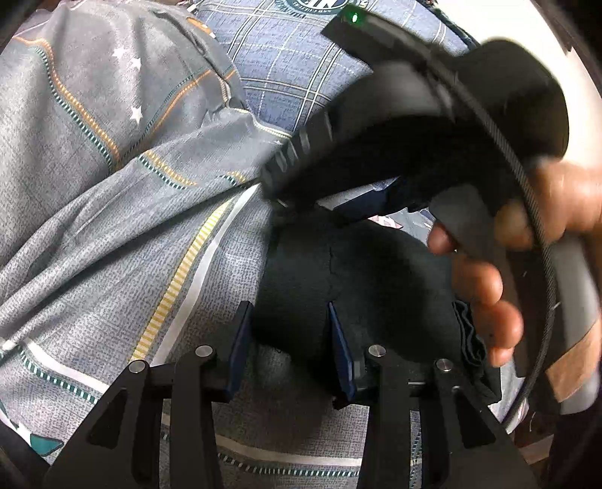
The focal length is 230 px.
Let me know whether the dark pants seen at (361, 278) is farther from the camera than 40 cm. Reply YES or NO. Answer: NO
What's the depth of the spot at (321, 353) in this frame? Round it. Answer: 11 cm
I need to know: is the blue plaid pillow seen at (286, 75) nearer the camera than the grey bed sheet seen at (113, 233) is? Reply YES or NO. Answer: NO
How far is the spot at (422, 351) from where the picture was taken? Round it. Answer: 13 cm
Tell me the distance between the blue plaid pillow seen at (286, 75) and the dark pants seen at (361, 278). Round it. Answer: 34 cm
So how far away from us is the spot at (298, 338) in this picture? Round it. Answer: 12 cm
